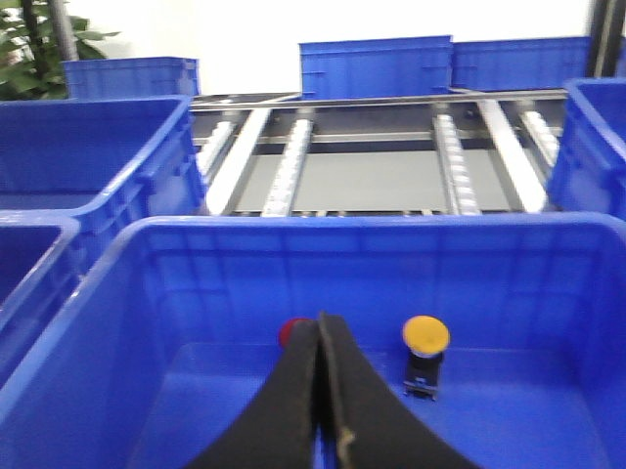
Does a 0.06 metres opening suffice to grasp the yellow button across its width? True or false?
true

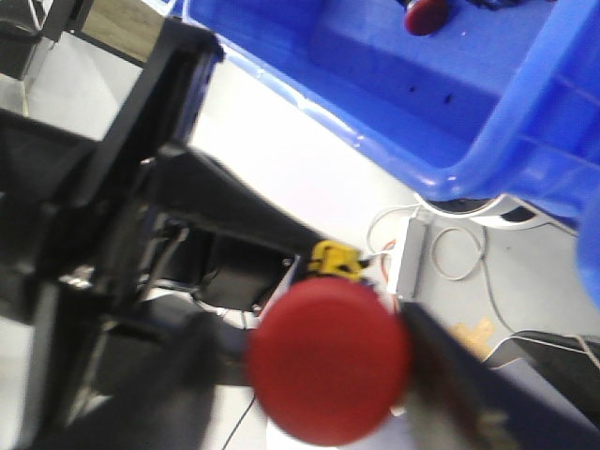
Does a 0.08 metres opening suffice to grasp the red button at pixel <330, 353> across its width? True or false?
true

